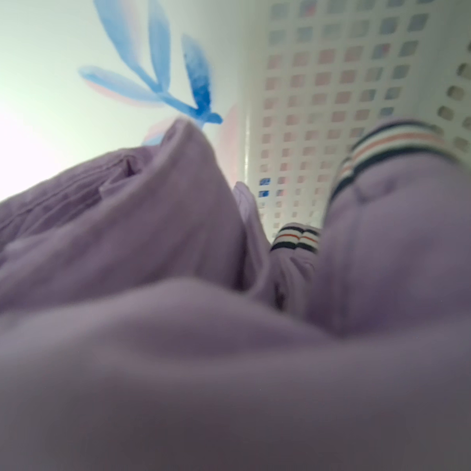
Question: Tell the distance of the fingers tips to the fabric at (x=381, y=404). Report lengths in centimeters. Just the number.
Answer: 5.9

